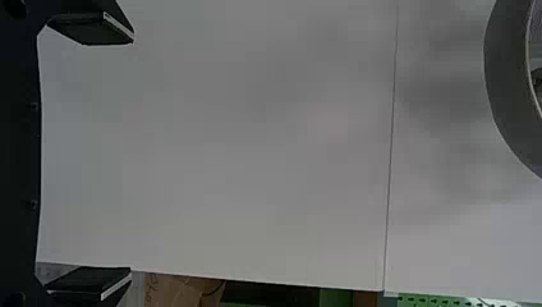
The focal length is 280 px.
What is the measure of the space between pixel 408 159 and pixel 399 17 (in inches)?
7.71

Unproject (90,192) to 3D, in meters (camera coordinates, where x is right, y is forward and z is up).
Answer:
(-0.264, 0.396, -0.053)

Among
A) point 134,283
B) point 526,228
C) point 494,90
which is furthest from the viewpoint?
point 134,283

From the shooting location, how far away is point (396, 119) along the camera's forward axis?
1.227 ft

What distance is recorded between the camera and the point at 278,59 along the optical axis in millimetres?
385

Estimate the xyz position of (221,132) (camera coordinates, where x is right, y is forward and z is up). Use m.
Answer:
(-0.071, 0.387, 0.033)

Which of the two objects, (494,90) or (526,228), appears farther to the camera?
(526,228)

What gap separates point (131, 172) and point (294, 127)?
0.793 feet

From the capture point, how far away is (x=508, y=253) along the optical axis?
1.195 feet

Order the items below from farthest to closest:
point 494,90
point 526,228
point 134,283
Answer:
point 134,283
point 526,228
point 494,90

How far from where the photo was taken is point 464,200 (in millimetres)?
368

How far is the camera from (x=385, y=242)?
0.372m

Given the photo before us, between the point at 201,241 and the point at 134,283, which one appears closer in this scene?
the point at 201,241

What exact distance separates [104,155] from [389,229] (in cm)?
41.5

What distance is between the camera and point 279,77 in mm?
384

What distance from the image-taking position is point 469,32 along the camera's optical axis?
1.218ft

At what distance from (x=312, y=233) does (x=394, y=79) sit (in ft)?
0.779

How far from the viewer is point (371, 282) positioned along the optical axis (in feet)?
1.219

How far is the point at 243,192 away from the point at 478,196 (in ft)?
1.042

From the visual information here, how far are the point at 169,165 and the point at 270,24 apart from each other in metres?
0.244

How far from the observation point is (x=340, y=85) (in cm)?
37.9

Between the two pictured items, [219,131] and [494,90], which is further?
[219,131]

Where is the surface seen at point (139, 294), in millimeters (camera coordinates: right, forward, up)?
(-339, 701, -356)
